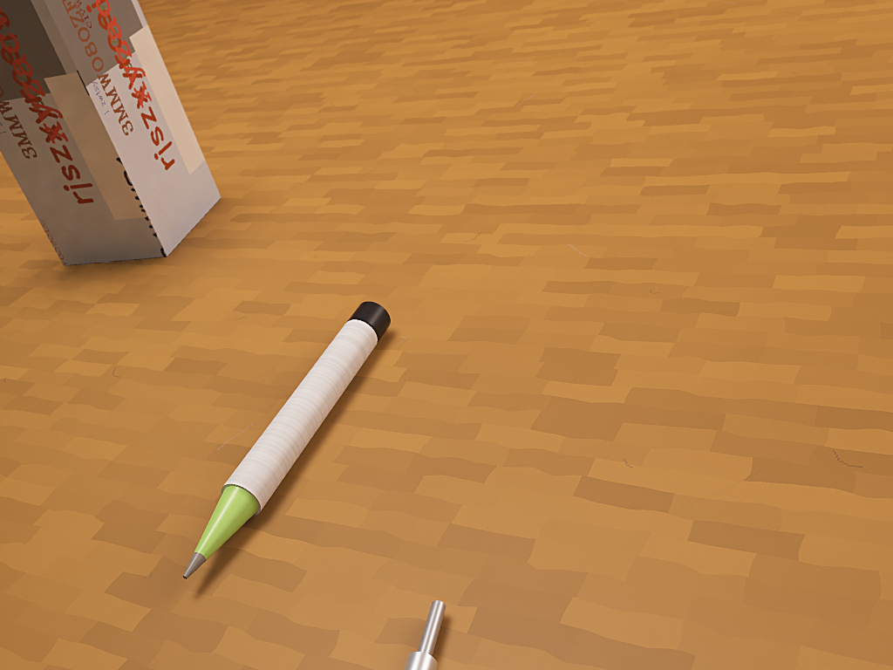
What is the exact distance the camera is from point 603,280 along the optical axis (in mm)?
369

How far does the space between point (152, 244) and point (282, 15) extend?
450 millimetres

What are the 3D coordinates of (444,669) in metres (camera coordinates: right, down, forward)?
(-0.001, 0.085, 0.241)

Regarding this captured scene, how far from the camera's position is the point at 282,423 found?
0.32 m

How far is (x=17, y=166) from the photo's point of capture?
47.9 centimetres

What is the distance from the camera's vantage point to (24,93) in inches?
17.72

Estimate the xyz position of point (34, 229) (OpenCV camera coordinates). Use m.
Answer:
(-0.250, -0.064, 0.573)

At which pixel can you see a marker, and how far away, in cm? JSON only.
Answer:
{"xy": [291, 429], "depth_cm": 31.9}

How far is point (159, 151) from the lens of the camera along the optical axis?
1.596 feet

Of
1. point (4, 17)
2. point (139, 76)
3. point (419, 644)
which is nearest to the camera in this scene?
point (419, 644)

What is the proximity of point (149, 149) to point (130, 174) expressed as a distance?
0.071 feet

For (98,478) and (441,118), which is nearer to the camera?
(98,478)

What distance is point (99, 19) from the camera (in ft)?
1.47

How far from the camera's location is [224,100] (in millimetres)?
691

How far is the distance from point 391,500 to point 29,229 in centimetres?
38.3

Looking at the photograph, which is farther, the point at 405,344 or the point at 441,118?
the point at 441,118

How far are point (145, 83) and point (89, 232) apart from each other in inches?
3.26

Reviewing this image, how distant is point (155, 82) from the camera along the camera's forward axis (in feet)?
1.60
